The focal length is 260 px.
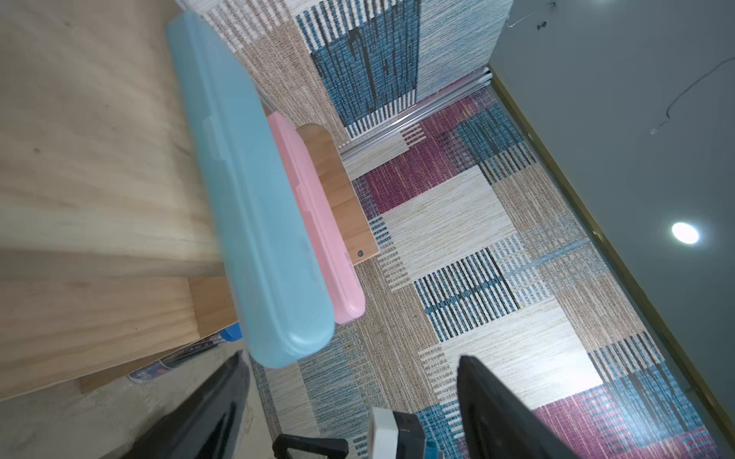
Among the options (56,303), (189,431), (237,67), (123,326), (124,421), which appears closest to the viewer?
(189,431)

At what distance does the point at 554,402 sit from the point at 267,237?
0.810 metres

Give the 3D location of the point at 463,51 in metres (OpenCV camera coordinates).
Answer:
(0.267, -0.395, 0.631)

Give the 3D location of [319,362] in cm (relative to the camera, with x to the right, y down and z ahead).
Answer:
(-10.6, 37.9, 74.5)

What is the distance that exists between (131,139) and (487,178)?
786mm

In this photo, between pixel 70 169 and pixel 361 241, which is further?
pixel 361 241

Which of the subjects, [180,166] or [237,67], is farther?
[237,67]

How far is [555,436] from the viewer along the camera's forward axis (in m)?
0.061

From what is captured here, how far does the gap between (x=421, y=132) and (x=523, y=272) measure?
18.38 inches

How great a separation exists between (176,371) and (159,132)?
0.573 m

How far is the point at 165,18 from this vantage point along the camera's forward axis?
0.535ft

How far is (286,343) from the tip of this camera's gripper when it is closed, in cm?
3.3

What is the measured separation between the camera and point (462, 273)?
0.701m

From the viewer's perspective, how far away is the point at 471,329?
673 mm

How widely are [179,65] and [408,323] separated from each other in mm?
703

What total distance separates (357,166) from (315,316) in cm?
72.1

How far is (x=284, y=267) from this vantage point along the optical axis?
127mm

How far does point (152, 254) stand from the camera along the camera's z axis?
0.286ft

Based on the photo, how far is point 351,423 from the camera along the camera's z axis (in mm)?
698

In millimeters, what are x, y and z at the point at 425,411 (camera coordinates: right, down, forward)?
(181, 458, 664)

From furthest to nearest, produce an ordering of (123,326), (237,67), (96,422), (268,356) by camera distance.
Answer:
(96,422) > (123,326) > (237,67) > (268,356)

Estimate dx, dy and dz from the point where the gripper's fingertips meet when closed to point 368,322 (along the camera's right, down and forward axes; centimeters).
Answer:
(3.6, 21.6, 63.7)

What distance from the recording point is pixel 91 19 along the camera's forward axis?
0.105 m

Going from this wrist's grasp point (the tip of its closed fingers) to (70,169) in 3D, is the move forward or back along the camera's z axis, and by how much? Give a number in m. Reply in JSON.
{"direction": "back", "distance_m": 0.022}

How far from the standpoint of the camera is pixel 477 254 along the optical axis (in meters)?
0.701

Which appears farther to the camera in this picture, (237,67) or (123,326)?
(123,326)

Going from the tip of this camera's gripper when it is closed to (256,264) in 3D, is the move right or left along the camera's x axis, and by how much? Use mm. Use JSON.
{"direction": "left", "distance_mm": 44}
